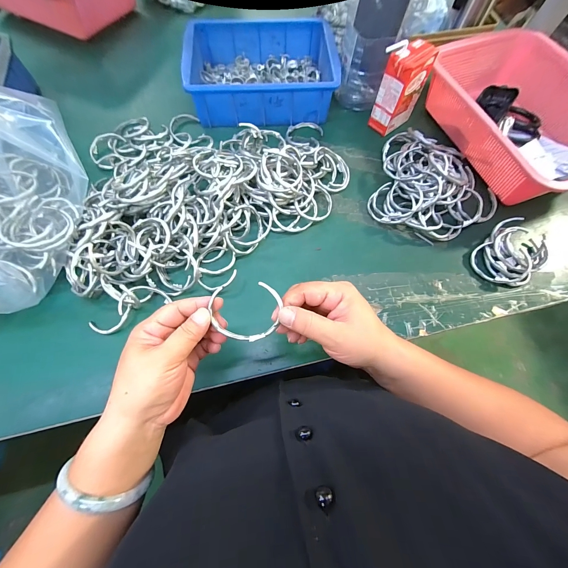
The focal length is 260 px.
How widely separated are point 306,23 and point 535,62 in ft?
1.274

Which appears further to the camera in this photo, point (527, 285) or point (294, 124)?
point (294, 124)

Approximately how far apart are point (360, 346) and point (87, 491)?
0.231 m

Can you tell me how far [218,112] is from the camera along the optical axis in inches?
17.14

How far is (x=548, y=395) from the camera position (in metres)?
1.007

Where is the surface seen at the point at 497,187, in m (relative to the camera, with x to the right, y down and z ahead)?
(0.329, -0.149, 0.406)

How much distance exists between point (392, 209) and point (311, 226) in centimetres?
12.6

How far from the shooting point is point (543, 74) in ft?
1.429

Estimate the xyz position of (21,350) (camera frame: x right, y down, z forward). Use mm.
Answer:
(-310, 78, 311)

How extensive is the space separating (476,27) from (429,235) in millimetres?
451

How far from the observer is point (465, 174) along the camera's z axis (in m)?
0.395

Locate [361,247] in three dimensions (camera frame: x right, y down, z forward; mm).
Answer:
(113, -52, 382)

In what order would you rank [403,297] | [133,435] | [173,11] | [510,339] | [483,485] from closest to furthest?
[483,485]
[133,435]
[403,297]
[173,11]
[510,339]

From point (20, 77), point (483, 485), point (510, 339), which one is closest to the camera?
point (483, 485)

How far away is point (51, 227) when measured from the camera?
0.324 m

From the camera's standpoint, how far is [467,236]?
391mm

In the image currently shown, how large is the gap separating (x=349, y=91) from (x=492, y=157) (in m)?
0.262

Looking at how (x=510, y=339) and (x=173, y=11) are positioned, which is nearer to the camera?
(x=173, y=11)

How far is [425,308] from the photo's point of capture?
0.351 metres

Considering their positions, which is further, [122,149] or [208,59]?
[208,59]

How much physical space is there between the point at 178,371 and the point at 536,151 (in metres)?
0.587

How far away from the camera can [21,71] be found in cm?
44.2

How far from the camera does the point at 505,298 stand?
360 millimetres
